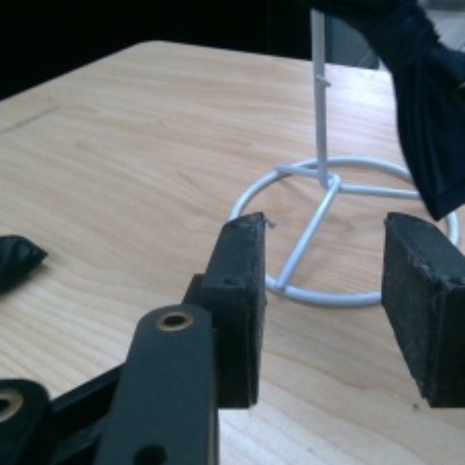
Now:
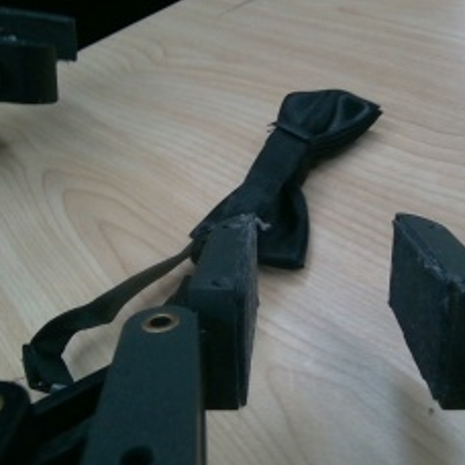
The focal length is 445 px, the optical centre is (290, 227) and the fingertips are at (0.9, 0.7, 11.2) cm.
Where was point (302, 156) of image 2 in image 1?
out of view
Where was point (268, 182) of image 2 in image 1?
out of view
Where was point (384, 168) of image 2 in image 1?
[40, 300]
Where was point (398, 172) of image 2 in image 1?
[49, 303]
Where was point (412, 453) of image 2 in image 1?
out of view
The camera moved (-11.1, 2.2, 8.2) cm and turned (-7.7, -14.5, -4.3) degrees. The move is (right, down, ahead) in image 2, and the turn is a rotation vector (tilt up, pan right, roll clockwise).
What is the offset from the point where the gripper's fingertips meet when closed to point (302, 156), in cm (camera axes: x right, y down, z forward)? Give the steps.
Same point in image 1: out of view, so can't triangulate
Depth: about 17.3 cm
Right of the camera = (x - centre x) * depth / focal length = (302 - 290) * 17.3 / 445 = 0.5 cm
Down from the camera = (y - centre y) * depth / focal length = (156 - 227) * 17.3 / 445 = -2.8 cm
Offset = (right, down, depth) - fingertips = (0.5, -2.8, 17.3) - (0.9, 0.7, 11.2) = (-0.4, -3.5, 6.1) cm
Is that point where the fingertips would close? no
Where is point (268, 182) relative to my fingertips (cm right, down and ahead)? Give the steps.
Same point in image 1: out of view, so can't triangulate
Depth: about 16.2 cm
Right of the camera = (x - centre x) * depth / focal length = (268 - 290) * 16.2 / 445 = -0.8 cm
Down from the camera = (y - centre y) * depth / focal length = (182 - 227) * 16.2 / 445 = -1.6 cm
Offset = (right, down, depth) - fingertips = (-0.8, -1.6, 16.2) - (0.9, 0.7, 11.2) = (-1.7, -2.3, 5.0) cm
Is that point where the fingertips would close? no
